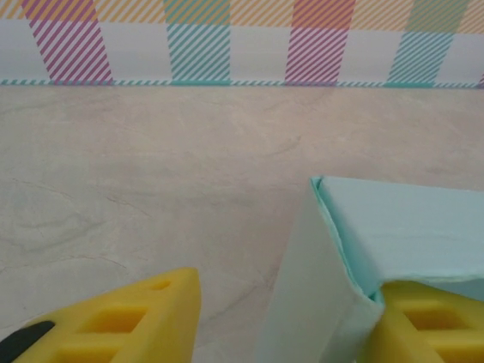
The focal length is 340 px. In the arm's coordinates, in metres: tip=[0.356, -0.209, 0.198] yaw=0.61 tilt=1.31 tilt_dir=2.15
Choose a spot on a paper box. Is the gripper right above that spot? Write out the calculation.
Paper box: pixel (429, 226)
Going straight down, the gripper lands: below the image
Gap right in the image ≈ 0.035 m
Gap up in the image ≈ 0.003 m
Image right, in the arm's axes = (cos(yaw), sin(yaw)) = (cos(0.61), sin(0.61)) = (0.820, 0.573)
Image up, in the arm's axes = (-sin(yaw), cos(yaw)) = (-0.573, 0.820)
Move = gap right × image right + gap up × image up = 0.035 × (0.820, 0.573) + 0.003 × (-0.573, 0.820) = (0.027, 0.023) m
Target = tip + move = (0.356, -0.209) + (0.027, 0.023) = (0.383, -0.186) m
Length of the move = √(0.027² + 0.023²) = 0.035 m
Lined up (within 0.02 m)? 0.035 ≥ 0.02, so no
